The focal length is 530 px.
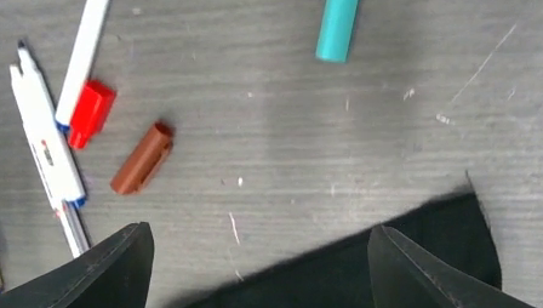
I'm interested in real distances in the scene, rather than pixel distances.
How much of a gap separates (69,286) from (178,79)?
15.8 centimetres

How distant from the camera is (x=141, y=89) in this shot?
24.8cm

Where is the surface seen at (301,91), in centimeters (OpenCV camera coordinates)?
(1.3, -2.7, 22.7)

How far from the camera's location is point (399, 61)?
0.694ft

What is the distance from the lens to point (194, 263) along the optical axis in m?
0.267

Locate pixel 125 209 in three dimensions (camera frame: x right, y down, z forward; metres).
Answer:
(-0.076, 0.029, 0.269)

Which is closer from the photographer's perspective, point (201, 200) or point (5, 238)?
point (201, 200)

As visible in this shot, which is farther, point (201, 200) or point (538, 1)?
point (201, 200)

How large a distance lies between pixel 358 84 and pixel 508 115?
60 mm

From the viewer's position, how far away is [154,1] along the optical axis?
0.234 m

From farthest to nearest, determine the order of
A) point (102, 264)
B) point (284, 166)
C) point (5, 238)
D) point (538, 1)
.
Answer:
1. point (5, 238)
2. point (284, 166)
3. point (538, 1)
4. point (102, 264)

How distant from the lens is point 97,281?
10.2 cm

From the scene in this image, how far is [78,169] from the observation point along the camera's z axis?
0.271 meters

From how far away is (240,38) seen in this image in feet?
0.747

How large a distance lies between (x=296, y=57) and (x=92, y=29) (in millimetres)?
95

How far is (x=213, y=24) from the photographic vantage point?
0.229m

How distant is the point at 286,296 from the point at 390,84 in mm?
110

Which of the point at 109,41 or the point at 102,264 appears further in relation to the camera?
the point at 109,41

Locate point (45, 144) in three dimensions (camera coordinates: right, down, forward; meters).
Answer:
(-0.114, -0.005, 0.263)

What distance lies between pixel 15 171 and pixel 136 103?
0.292 feet

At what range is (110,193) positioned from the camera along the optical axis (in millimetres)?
269

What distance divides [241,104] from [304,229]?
0.212 feet

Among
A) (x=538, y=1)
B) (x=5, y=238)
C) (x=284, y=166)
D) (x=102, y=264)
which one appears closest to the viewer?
(x=102, y=264)
